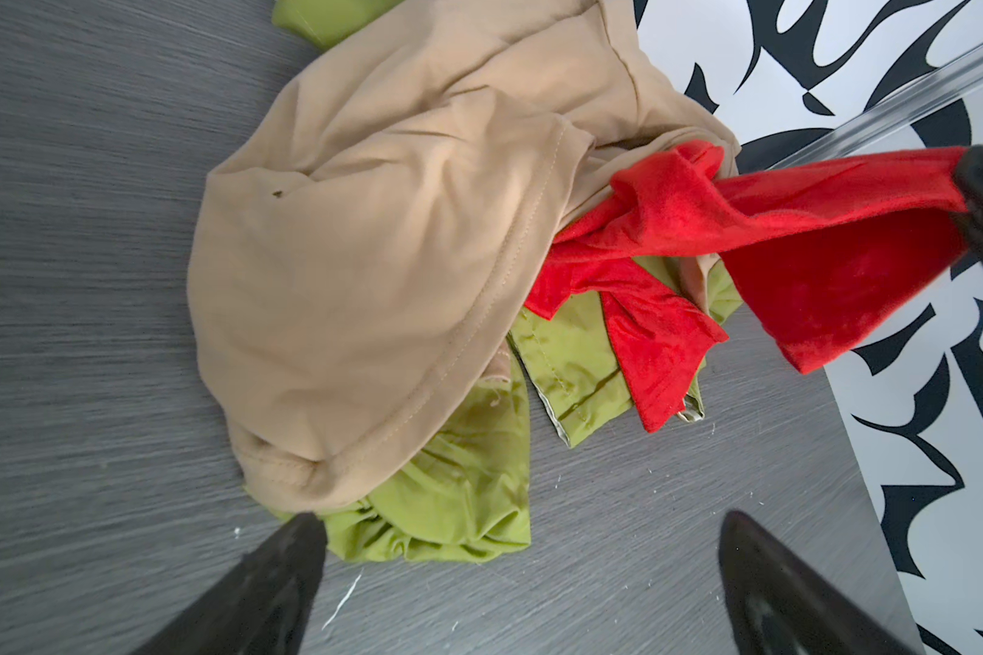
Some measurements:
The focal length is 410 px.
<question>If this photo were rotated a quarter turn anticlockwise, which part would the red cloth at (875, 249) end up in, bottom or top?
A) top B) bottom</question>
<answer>A)</answer>
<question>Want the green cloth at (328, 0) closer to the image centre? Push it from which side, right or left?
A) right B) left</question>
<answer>B)</answer>
